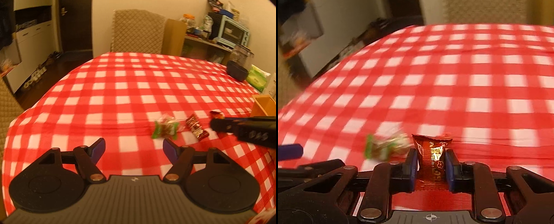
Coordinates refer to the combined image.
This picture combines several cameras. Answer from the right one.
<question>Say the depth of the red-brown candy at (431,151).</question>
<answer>Its depth is about 13.8 cm.</answer>
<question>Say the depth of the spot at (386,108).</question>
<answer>Its depth is about 28.8 cm.</answer>
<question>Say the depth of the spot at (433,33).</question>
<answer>Its depth is about 45.7 cm.</answer>
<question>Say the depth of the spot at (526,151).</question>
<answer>Its depth is about 18.9 cm.</answer>
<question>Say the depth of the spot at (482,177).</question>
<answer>Its depth is about 8.0 cm.</answer>
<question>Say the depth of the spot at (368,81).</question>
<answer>Its depth is about 35.7 cm.</answer>
